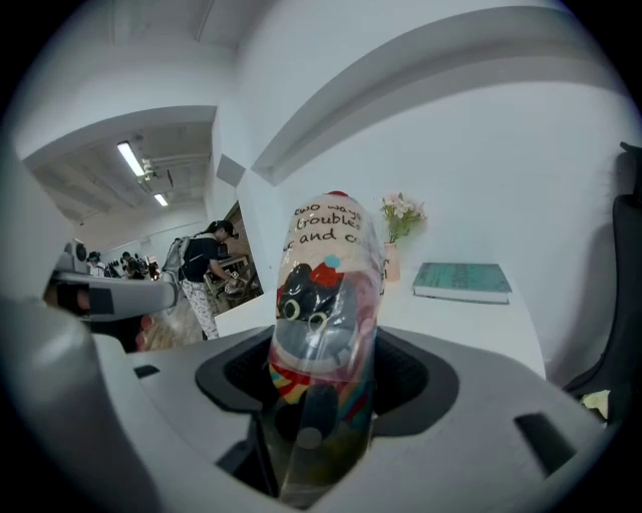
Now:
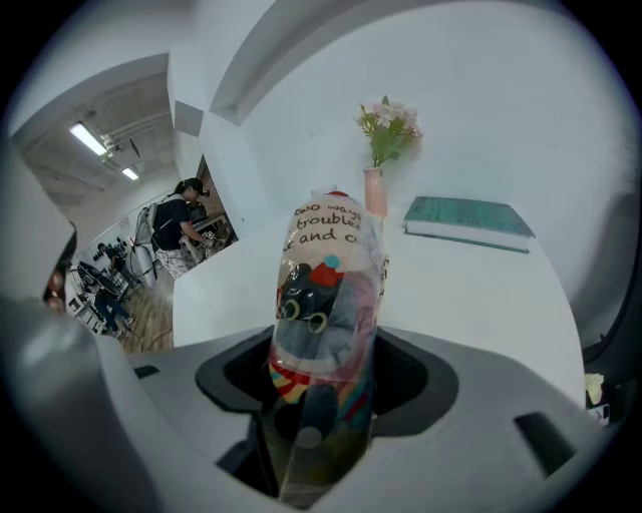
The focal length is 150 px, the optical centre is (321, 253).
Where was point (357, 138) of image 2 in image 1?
[377, 215]
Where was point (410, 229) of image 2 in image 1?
[417, 292]
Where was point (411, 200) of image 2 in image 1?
[419, 266]
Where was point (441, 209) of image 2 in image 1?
[441, 275]
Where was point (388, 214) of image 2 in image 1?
[400, 278]
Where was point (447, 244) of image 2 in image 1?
[444, 304]
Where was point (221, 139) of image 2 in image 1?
[259, 196]
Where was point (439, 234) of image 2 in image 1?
[439, 296]
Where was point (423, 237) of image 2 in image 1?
[427, 298]
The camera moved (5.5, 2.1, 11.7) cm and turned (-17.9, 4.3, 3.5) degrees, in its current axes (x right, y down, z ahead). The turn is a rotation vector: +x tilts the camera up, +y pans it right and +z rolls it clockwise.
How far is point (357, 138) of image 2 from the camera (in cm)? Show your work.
Same point in image 1: (377, 215)
Lens distortion: too large to triangulate
Estimated depth: about 39.1 cm
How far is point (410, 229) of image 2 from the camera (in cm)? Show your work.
Same point in image 1: (417, 292)
Lens distortion: too large to triangulate
Estimated depth: about 28.1 cm
